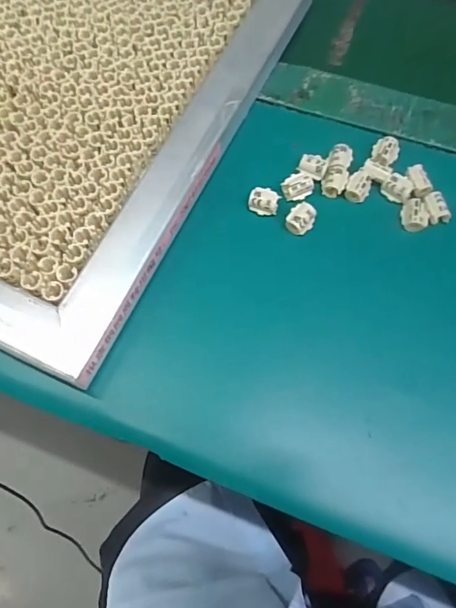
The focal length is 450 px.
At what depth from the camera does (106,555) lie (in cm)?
48.9

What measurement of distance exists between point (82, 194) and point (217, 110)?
12.8cm

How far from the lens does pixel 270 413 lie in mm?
408

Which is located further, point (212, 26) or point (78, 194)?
point (212, 26)

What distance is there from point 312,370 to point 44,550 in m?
0.798

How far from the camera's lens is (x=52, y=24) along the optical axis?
1.336 feet

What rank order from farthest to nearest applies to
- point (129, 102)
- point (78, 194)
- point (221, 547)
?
1. point (221, 547)
2. point (129, 102)
3. point (78, 194)

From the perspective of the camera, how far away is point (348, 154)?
0.357m

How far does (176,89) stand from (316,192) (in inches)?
5.83

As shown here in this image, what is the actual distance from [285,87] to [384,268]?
18.4 cm

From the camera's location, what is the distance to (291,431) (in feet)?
1.332

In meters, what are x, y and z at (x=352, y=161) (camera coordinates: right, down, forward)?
(0.100, -0.115, 0.357)

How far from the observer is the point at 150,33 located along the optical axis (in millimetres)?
401

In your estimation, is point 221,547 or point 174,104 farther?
point 221,547

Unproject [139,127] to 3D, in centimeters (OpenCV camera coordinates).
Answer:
(-7.1, -14.3, 36.0)

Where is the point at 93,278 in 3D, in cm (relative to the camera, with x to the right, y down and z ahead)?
(-9.3, -1.8, 30.6)

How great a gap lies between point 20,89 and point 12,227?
13.8 cm

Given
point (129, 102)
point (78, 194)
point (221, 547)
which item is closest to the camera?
point (78, 194)

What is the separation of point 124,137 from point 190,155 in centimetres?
5.7

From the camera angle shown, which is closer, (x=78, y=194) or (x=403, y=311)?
(x=78, y=194)

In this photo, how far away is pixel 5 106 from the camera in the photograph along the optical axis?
0.371 meters

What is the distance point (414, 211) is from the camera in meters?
0.335

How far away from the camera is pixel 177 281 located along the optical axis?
0.362m
